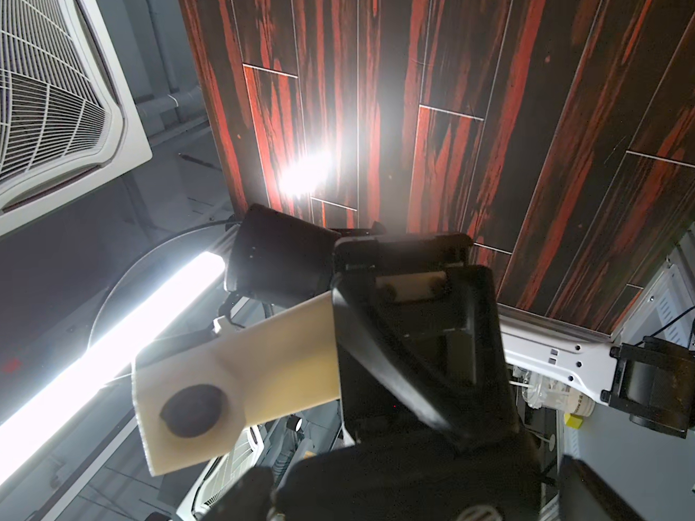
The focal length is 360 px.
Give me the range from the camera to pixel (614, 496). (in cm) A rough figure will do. 7 cm
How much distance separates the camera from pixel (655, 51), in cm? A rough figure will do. 41 cm
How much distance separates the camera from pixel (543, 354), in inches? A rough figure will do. 15 in
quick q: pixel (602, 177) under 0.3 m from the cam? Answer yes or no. No
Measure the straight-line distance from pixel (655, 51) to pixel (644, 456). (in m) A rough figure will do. 0.54 m
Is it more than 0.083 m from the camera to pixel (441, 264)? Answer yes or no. Yes
